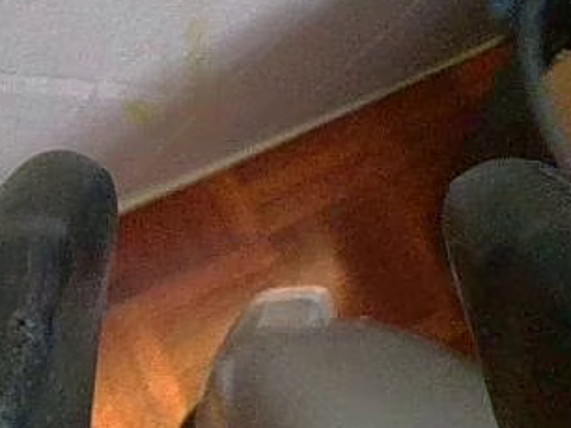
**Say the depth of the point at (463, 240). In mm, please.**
roughly 100 mm

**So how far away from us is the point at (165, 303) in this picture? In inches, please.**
roughly 24.3 in

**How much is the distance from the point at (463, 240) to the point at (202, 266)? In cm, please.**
roughly 54.0 cm

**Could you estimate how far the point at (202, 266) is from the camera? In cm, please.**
roughly 63.0 cm

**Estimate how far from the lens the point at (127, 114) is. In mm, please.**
roughly 499 mm

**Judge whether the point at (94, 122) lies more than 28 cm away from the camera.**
yes

